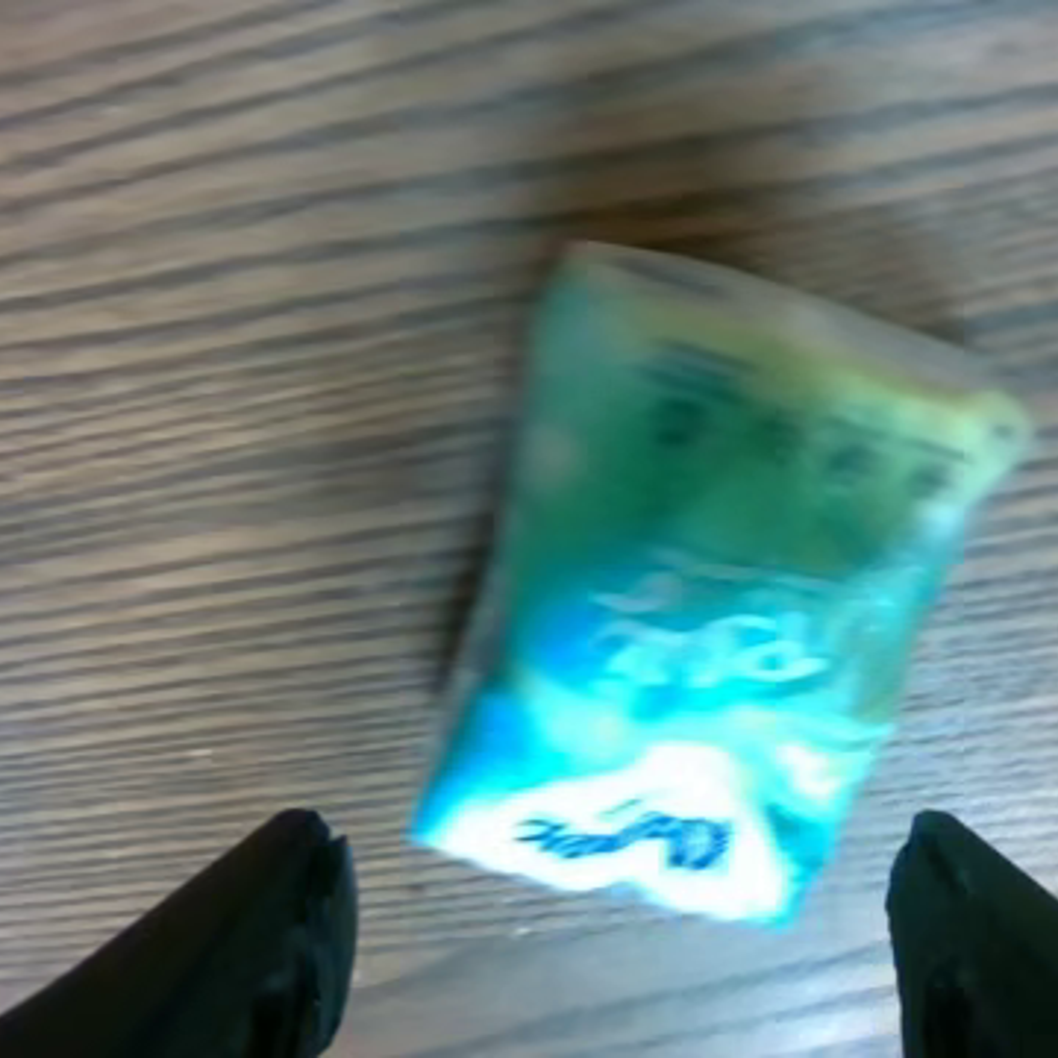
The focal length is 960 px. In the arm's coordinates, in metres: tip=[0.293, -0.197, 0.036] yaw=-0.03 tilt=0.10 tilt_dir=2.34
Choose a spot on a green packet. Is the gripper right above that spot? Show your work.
Green packet: pixel (768, 445)
Going straight down, the gripper lands at: (592, 771)
Gap right in the picture ≈ 0.017 m
Gap up in the picture ≈ 0.039 m
Picture right, in the arm's axes = (cos(yaw), sin(yaw)) = (cos(-0.03), sin(-0.03)) = (1.000, -0.030)
Picture up, in the arm's axes = (-sin(yaw), cos(yaw)) = (0.030, 1.000)
Move = gap right · picture right + gap up · picture up = 0.017 · (1.000, -0.030) + 0.039 · (0.030, 1.000) = (0.018, 0.038) m
Goal = tip + move = (0.293, -0.197) + (0.018, 0.038) = (0.311, -0.159) m
Length of the move = √(0.018² + 0.038²) = 0.042 m
Lined up (within 0.02 m)? 0.042 ≥ 0.02, so no
